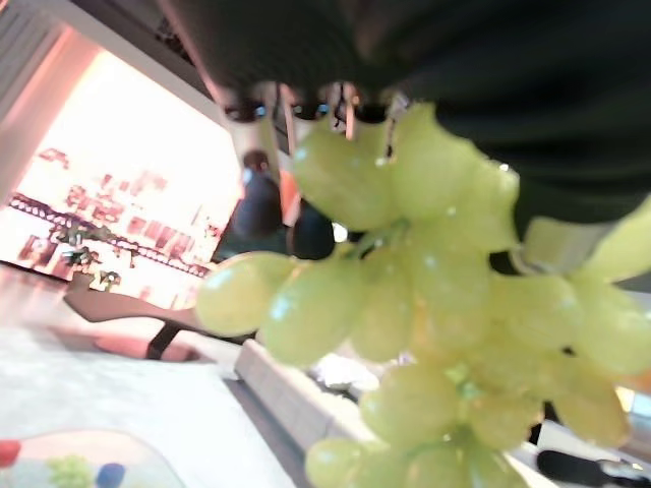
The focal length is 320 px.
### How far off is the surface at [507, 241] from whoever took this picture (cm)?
7.0

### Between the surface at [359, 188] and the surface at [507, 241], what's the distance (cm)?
3.5

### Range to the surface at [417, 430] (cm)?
9.2

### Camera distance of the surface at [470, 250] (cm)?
7.8

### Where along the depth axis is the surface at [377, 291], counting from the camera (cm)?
8.8

